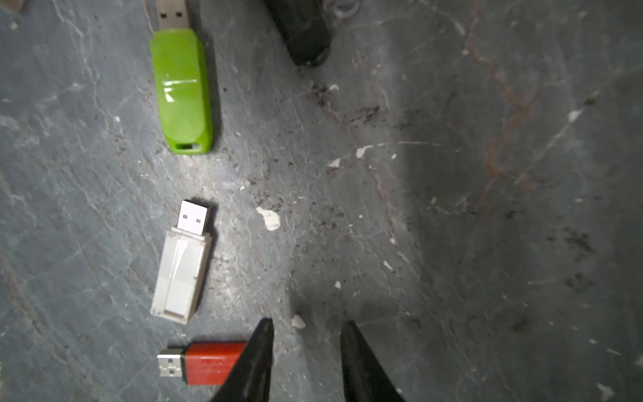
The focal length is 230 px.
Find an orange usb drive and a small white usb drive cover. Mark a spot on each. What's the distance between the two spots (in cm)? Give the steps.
Orange usb drive: at (204, 363), depth: about 11.1 cm
Small white usb drive cover: at (186, 247), depth: about 10.2 cm
Gap in the image plane: about 5.5 cm
Depth gap = 11.1 - 10.2 = 0.9 cm
Total distance = sqrt(gap in the image plane^2 + depth gap^2) = sqrt(5.5^2 + 0.9^2) = 5.6 cm
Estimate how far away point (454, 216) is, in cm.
10.8
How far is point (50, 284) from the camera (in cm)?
11.1
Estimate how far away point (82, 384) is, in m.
0.121
